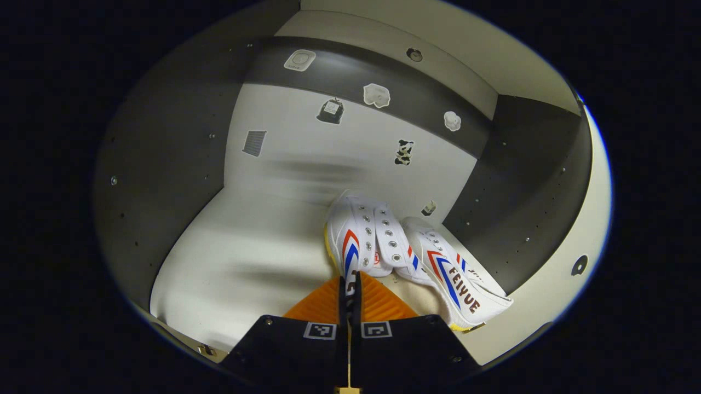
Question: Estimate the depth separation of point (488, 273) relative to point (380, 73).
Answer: 0.051 metres

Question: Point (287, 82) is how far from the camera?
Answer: 0.180 metres

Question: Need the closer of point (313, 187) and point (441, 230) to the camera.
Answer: Point (313, 187)

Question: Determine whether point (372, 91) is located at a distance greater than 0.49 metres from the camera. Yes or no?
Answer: No

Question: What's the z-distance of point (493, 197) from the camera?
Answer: 0.275 metres

